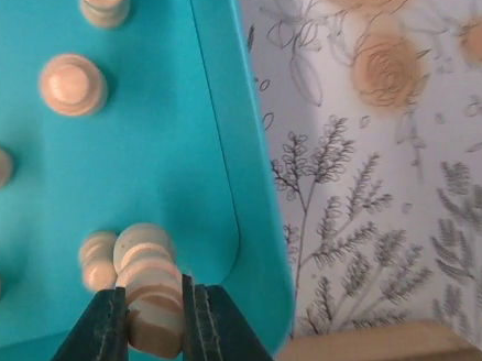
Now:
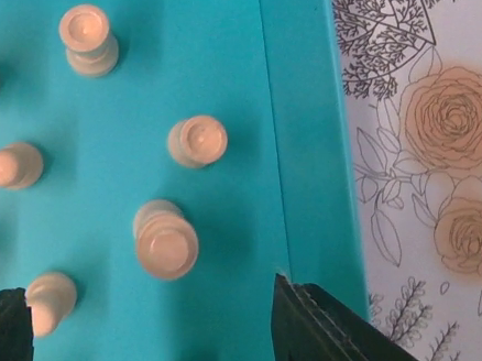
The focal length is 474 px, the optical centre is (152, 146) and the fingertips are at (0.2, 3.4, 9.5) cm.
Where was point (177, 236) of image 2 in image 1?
[75, 70]
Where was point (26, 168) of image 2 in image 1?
out of view
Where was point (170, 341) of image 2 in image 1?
[107, 198]
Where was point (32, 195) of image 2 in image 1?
out of view
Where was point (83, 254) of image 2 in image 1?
[13, 126]
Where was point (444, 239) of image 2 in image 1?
[361, 76]
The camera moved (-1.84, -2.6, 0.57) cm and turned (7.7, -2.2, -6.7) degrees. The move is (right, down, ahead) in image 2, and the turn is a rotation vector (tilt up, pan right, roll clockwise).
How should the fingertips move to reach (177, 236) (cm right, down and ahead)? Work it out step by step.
In image 1: (75, 70)
Lens distortion: small
With the camera's turn undone = (75, 70) rotated by (-7.7, 2.2, 6.7) degrees = (100, 127)
Shift in y = 127 - 236 = -109 px
Pixels from centre = 127 - 146 = -19 px
Depth = (focal length · move down - pixels from centre · move ahead) / shift = (474 · (-2.6) - (-19) · 0.57) / (-109) = (-1232.4 - (-10.83)) / (-109) = -1221.57 / (-109) = 11.2 cm
Right of the camera = (x - centre x) · depth / focal length = (177 - 152) · 11.2 / 474 = 0.6 cm
Down from the camera = (y - centre y) · depth / focal length = (236 - 146) · 11.2 / 474 = 2.1 cm
Offset = (right, down, depth) - fingertips = (0.6, 2.1, 11.2) - (0.2, 3.4, 9.5) = (0.4, -1.3, 1.7) cm
Is that point where the fingertips would close? no
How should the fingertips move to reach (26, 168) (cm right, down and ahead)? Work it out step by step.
In image 1: out of view, so can't triangulate
Depth ≈ 14.3 cm
Right of the camera = (x - centre x) · depth / focal length = (26 - 152) · 14.3 / 474 = -3.8 cm
Down from the camera = (y - centre y) · depth / focal length = (168 - 146) · 14.3 / 474 = 0.7 cm
Offset = (right, down, depth) - fingertips = (-3.8, 0.7, 14.3) - (0.2, 3.4, 9.5) = (-4.0, -2.7, 4.8) cm
Is that point where the fingertips would close? no
